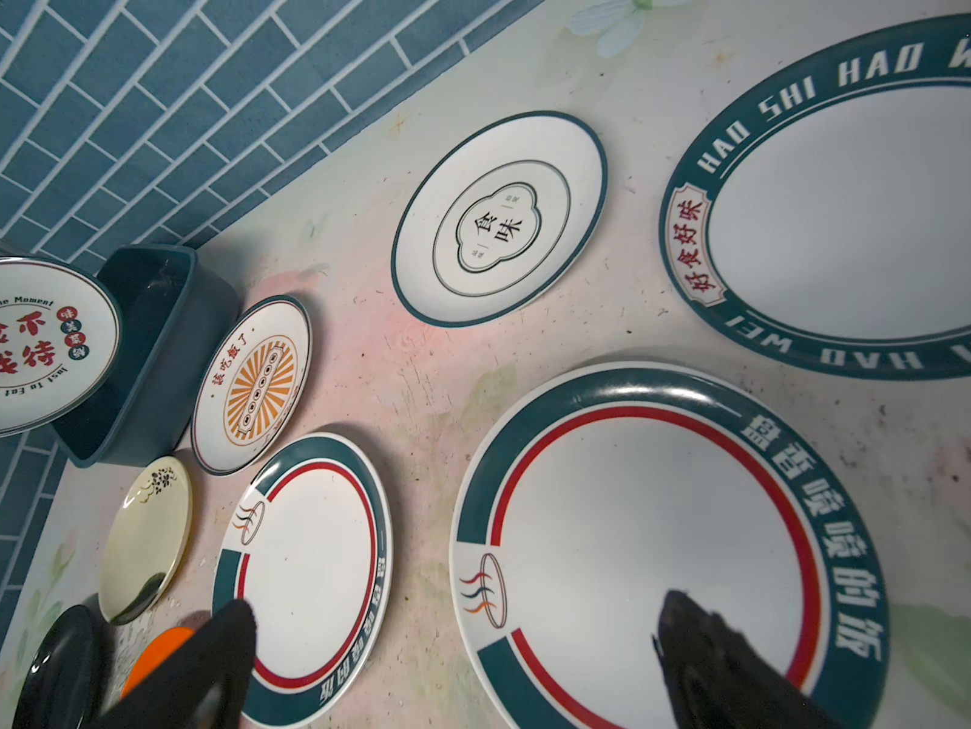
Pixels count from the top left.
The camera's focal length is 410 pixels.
Prompt: How far away is the teal-and-red-rimmed plate at pixel (639,487) from the hand's fingertips?
Options: 34.2 centimetres | 73.7 centimetres | 7.4 centimetres | 15.9 centimetres
Response: 15.9 centimetres

Prompt: Sideways, where's the top plate at pixel (842,211) compared to the fingertips?
Options: right 20.6 centimetres | left 20.6 centimetres
Response: right 20.6 centimetres

Prompt: In this camera frame, is the top plate at pixel (842,211) above or below where the gripper is pointing, i.e. should it move up or down?
Options: up | down
Response: up

Prompt: Looking down the gripper's axis, how far ahead of the tips is the top plate at pixel (842,211)?
Options: 5.5 centimetres | 16.3 centimetres | 9.5 centimetres
Response: 16.3 centimetres

